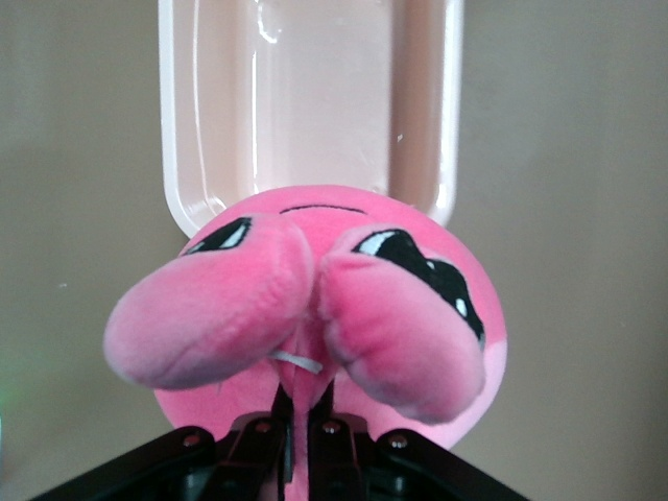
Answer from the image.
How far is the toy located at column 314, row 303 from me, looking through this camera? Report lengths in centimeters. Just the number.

13.5

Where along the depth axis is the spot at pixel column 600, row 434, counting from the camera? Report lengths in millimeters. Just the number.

468

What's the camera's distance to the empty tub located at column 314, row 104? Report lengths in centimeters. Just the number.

44.8

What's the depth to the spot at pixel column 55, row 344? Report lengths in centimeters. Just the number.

50.8

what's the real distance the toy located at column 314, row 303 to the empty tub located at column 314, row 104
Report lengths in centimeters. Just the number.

36.1

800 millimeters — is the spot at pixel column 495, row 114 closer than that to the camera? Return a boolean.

True

